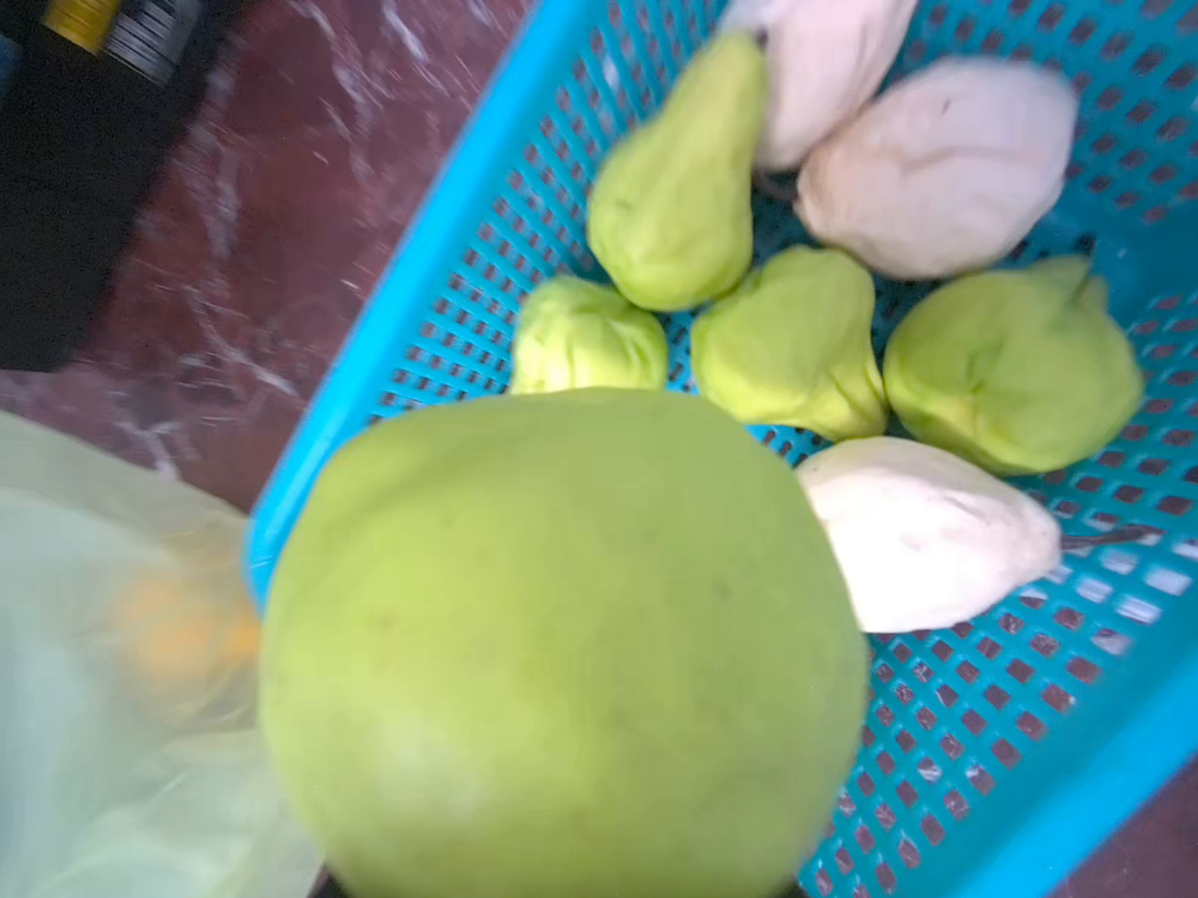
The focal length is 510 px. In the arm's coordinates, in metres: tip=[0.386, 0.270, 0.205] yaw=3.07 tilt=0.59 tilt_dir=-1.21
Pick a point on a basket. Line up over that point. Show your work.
Basket: at (1038, 712)
Going straight down, the gripper lands at: (649, 573)
Offset right in the picture: about 0.126 m
Offset up in the picture: about -0.020 m
Picture right, in the arm's axes = (cos(yaw), sin(yaw)) = (cos(3.07), sin(3.07)) = (-0.997, 0.072)
Picture up, in the arm's axes = (-sin(yaw), cos(yaw)) = (-0.072, -0.997)
Move = offset right * picture right + offset up * picture up = 0.126 * (-0.997, 0.072) + (-0.020) * (-0.072, -0.997) = (-0.124, 0.029) m
Goal = tip + move = (0.386, 0.270) + (-0.124, 0.029) = (0.262, 0.299) m
Distance to move = sqrt((-0.124)^2 + 0.029^2) = 0.127 m
Lined up before the move (within 0.02 m)? 0.127 >= 0.02, so no
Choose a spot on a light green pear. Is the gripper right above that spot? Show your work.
Light green pear: at (671, 224)
Going straight down, the gripper lands at: (649, 573)
Offset right in the picture: about 0.016 m
Offset up in the picture: about 0.139 m
Picture right, in the arm's axes = (cos(yaw), sin(yaw)) = (cos(3.07), sin(3.07)) = (-0.997, 0.072)
Picture up, in the arm's axes = (-sin(yaw), cos(yaw)) = (-0.072, -0.997)
Move = offset right * picture right + offset up * picture up = 0.016 * (-0.997, 0.072) + 0.139 * (-0.072, -0.997) = (-0.026, -0.137) m
Goal = tip + move = (0.386, 0.270) + (-0.026, -0.137) = (0.360, 0.133) m
Distance to move = sqrt((-0.026)^2 + (-0.137)^2) = 0.139 m
Lined up (within 0.02 m)? 0.139 >= 0.02, so no
